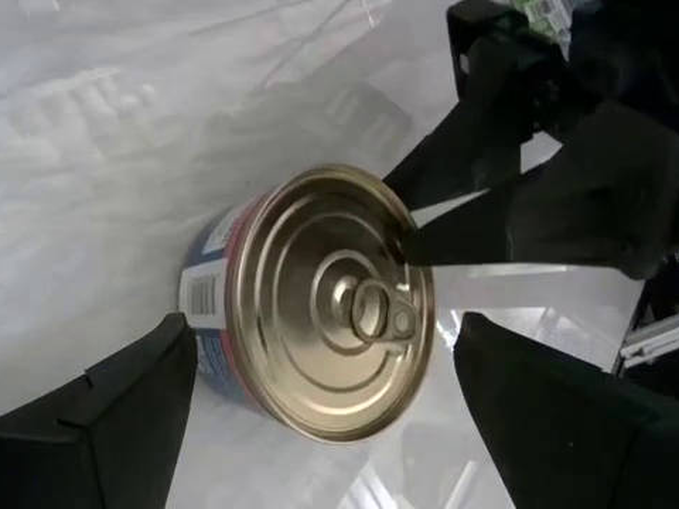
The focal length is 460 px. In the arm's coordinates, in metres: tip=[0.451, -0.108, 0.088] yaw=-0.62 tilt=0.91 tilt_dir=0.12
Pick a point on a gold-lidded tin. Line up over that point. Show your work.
Gold-lidded tin: at (304, 301)
Going straight down, the gripper lands at: (272, 341)
Error right in the image ≈ 0.011 m
Error up in the image ≈ 0.010 m
Image right, in the arm's axes = (cos(yaw), sin(yaw)) = (cos(-0.62), sin(-0.62)) = (0.814, -0.581)
Image up, in the arm's axes = (-sin(yaw), cos(yaw)) = (0.581, 0.814)
Move = error right × image right + error up × image up = 0.011 × (0.814, -0.581) + 0.010 × (0.581, 0.814) = (0.015, 0.002) m
Target = tip + move = (0.451, -0.108) + (0.015, 0.002) = (0.466, -0.106) m
Length of the move = √(0.015² + 0.002²) = 0.015 m
Lined up before the move (within 0.02 m)? 0.015 < 0.02, so yes
